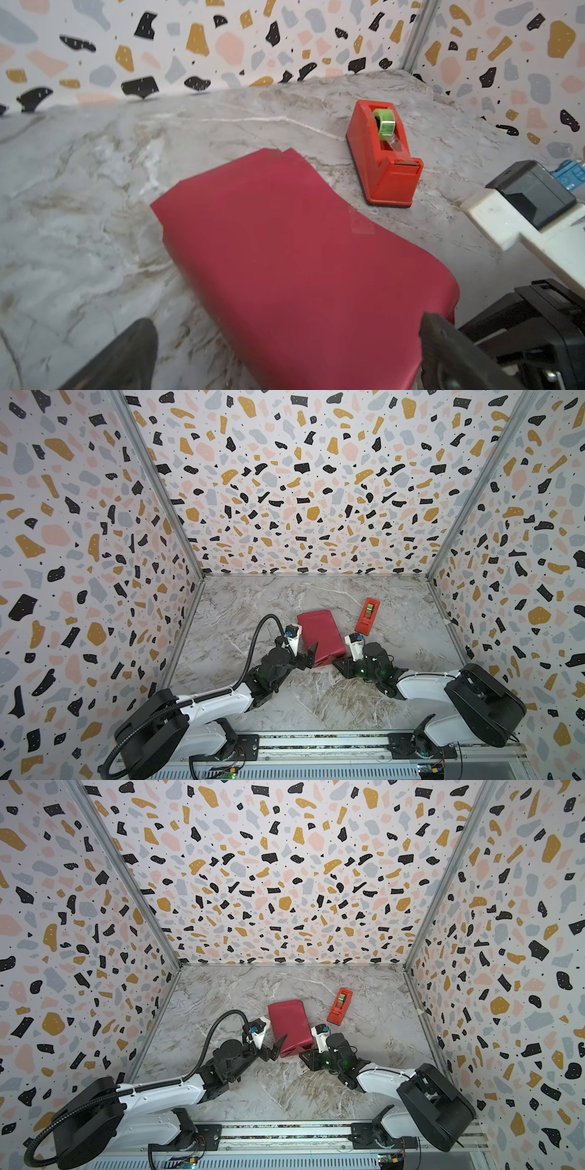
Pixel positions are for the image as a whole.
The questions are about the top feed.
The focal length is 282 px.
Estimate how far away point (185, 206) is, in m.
0.232
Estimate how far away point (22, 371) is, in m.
0.203
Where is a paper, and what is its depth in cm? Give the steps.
Location: (306, 278)
Opposite edges: (169, 189), (415, 376)
Size in pixels = √((415 - 169)² + (376 - 189)²) = 309 px
Physical size ≈ 21.3 cm
Depth = focal length × physical size / size in pixels = 282 × 21.3 / 309 = 19.4 cm
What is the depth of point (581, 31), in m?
0.498
